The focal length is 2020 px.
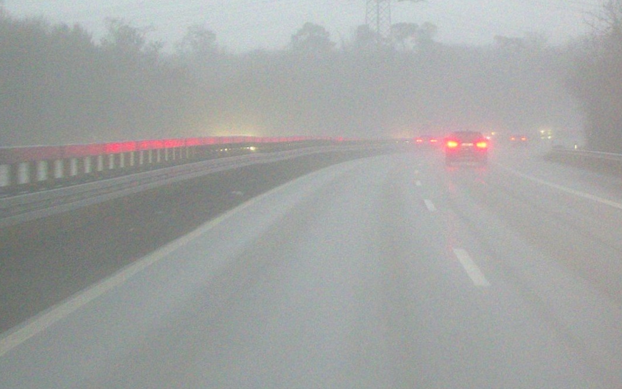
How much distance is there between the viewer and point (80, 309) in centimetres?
1640

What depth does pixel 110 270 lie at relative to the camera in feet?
66.0

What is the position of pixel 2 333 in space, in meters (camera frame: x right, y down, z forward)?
(-2.18, 0.97, 14.34)

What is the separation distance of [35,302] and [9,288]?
1662 mm

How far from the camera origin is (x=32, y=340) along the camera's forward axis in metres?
14.3

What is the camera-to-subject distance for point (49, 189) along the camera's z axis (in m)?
24.7

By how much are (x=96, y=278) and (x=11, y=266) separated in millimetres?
1286

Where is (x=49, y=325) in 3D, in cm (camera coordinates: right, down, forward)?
(-194, 96, 1509)

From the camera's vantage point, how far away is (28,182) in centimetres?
2353

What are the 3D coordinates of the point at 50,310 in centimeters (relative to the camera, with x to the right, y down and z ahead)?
(-205, 90, 1597)

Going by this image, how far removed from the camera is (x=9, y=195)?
22037mm

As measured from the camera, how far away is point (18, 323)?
15414 millimetres

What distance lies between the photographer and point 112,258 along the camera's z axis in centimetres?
2206

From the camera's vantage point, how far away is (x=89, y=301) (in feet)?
56.8
